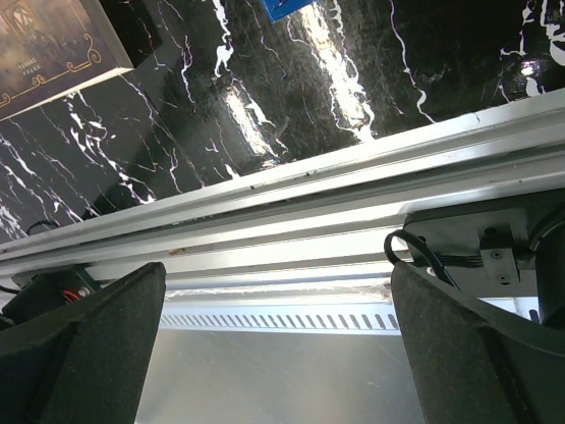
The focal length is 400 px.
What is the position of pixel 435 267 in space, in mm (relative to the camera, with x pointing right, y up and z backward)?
(98, -36, -255)

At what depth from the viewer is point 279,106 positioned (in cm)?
24.5

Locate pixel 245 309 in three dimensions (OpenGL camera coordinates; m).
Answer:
(-0.037, -0.097, -0.397)

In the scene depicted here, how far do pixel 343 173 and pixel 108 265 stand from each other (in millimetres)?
328

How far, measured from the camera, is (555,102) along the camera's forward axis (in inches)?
7.29

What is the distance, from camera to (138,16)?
24.5 centimetres

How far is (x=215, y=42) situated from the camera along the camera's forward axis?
0.235 meters

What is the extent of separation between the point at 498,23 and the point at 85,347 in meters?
0.200

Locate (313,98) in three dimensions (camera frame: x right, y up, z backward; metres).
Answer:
(0.018, 0.066, -0.233)

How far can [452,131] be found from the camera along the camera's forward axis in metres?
0.213

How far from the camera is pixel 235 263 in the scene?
0.360m

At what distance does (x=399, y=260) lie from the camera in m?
0.275

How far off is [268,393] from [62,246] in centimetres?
31.7

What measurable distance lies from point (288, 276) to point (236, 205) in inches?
3.01

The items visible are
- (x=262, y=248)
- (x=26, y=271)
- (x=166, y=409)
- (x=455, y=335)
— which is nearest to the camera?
(x=455, y=335)

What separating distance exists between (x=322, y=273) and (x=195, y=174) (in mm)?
126

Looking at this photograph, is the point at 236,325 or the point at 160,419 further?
the point at 160,419

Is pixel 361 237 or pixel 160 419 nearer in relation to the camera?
pixel 361 237

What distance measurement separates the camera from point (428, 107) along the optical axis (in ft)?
0.687

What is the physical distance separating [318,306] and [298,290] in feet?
0.073

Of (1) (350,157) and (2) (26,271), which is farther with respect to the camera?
(2) (26,271)

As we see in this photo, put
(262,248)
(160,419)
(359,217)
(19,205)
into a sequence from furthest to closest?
1. (160,419)
2. (19,205)
3. (262,248)
4. (359,217)

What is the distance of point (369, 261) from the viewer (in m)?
0.292
